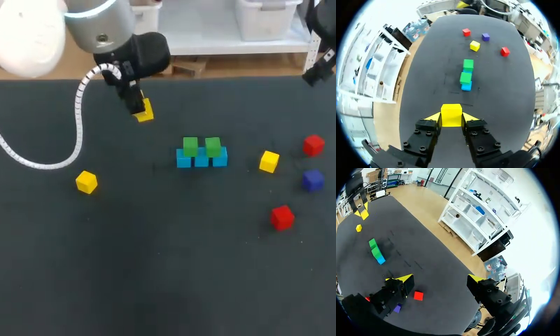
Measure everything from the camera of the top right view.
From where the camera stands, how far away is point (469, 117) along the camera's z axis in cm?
8.9

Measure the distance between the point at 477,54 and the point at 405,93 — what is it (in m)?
0.382

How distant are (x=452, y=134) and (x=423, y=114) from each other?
143mm

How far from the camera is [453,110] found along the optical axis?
0.101m

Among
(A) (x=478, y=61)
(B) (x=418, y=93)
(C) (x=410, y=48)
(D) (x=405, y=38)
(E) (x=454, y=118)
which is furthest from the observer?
(C) (x=410, y=48)

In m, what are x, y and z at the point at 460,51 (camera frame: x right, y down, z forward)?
(0.039, -0.153, 0.303)

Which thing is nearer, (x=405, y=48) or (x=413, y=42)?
(x=405, y=48)

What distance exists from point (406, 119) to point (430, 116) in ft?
0.472

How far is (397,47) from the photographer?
1.063 meters

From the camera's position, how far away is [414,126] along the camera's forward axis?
26.7 cm

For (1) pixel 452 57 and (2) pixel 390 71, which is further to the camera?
(2) pixel 390 71

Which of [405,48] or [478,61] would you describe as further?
[405,48]

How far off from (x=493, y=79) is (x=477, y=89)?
7.5 centimetres

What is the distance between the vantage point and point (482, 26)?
0.323 m

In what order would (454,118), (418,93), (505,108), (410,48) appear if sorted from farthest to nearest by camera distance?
(410,48)
(418,93)
(505,108)
(454,118)

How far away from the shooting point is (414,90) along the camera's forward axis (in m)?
0.305

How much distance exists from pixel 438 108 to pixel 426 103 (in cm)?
5.5

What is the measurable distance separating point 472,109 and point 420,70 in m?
0.283

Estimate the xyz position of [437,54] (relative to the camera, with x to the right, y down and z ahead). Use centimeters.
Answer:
(-6.5, -14.8, 32.4)

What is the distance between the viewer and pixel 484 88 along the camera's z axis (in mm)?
247

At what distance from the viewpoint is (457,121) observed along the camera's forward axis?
0.101m

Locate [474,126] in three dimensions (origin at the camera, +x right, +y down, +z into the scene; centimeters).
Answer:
(2.4, 4.3, 6.6)

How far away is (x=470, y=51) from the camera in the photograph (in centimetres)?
29.2
